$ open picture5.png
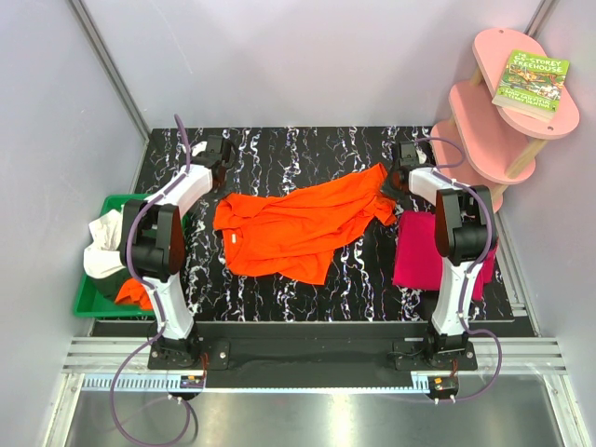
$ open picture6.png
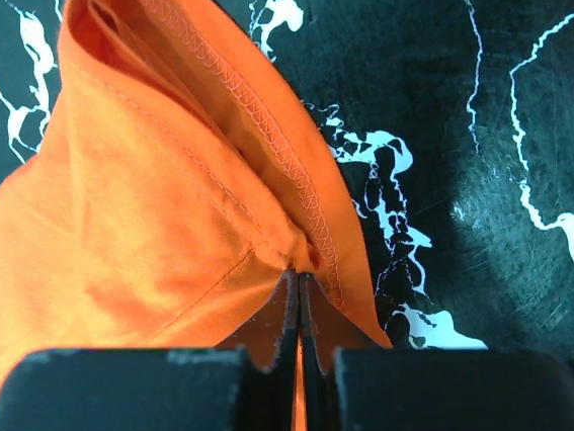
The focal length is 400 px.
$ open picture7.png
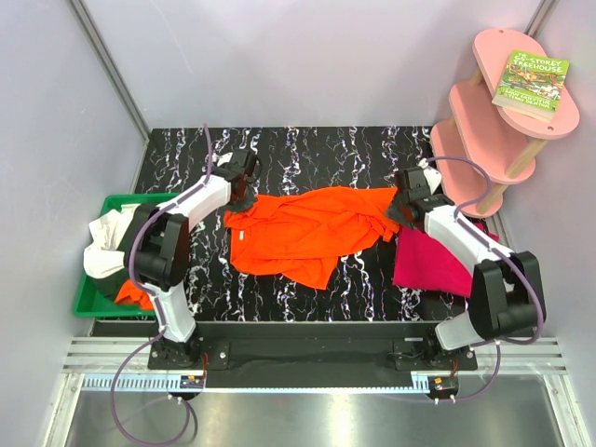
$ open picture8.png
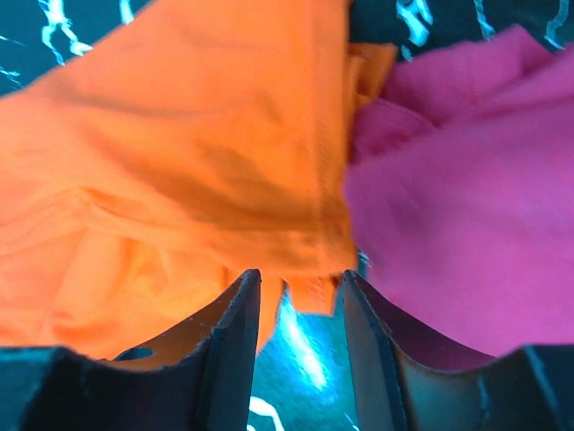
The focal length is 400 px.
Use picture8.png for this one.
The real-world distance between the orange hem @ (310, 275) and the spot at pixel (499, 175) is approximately 0.096 m.
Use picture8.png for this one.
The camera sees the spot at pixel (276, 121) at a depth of 0.188 m.
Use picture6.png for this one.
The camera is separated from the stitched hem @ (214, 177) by 0.134 m.
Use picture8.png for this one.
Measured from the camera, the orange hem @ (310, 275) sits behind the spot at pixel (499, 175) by 0.062 m.
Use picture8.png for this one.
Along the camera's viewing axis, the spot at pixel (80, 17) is 0.244 m out.
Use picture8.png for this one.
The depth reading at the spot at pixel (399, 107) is 0.183 m.
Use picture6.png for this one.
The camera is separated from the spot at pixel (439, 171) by 0.127 m.
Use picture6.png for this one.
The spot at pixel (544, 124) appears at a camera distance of 0.115 m.
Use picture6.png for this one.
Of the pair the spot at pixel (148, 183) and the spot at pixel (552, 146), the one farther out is the spot at pixel (148, 183).
